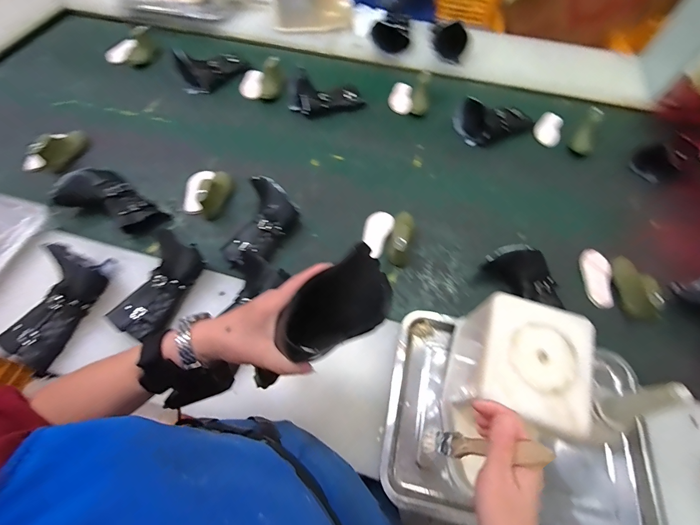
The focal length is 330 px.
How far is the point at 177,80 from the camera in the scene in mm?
1022

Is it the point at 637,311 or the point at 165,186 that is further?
the point at 165,186

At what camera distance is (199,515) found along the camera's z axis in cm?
19.2

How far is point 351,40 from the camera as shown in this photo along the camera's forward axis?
3.648ft

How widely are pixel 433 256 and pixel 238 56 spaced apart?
938 millimetres

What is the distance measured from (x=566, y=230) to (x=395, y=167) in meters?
0.477

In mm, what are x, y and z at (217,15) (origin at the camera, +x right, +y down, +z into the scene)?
(-459, -854, 1139)

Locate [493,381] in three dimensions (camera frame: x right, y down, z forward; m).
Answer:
(0.174, 0.145, 0.401)

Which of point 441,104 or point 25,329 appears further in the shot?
point 441,104

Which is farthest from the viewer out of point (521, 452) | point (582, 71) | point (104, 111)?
point (582, 71)

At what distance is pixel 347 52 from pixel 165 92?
1.989 ft

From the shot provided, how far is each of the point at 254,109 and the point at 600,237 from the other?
103.1cm

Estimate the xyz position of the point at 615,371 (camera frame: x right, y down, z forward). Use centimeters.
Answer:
(44.4, 18.2, 55.0)

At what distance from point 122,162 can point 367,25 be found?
921 millimetres

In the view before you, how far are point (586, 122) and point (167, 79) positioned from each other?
124.3 cm

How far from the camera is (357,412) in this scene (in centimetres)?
53.2

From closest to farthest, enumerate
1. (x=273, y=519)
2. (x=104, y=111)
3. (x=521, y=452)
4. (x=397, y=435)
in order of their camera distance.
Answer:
(x=273, y=519) < (x=521, y=452) < (x=397, y=435) < (x=104, y=111)

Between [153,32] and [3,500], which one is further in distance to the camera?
[153,32]

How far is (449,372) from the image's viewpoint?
1.806 feet

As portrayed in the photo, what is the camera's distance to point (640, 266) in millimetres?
776

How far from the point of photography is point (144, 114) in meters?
0.966

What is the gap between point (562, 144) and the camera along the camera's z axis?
3.038 ft

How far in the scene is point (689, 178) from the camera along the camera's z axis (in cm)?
84.6
